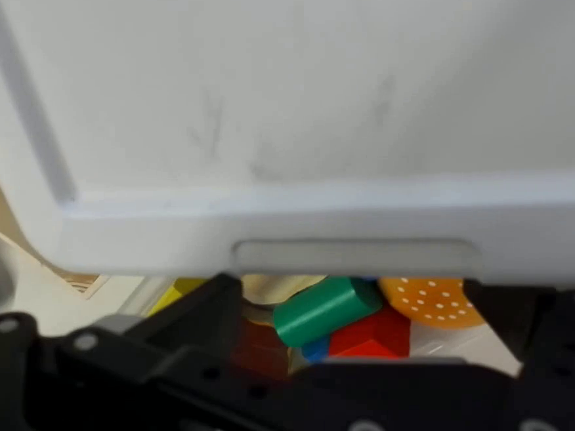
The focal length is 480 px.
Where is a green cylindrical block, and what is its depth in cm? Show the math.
Location: (341, 300)
Edge pixels: (315, 285), (336, 329)
Size in the image = √((336 − 315)² + (329 − 285)²) = 49 px
Physical size ≈ 2.7 cm
Distance = focal length × physical size ÷ size in the image = 480 × 2.7 ÷ 49 = 26.4 cm
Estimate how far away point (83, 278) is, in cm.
26.9
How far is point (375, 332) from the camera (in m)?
0.255
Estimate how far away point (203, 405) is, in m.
0.087
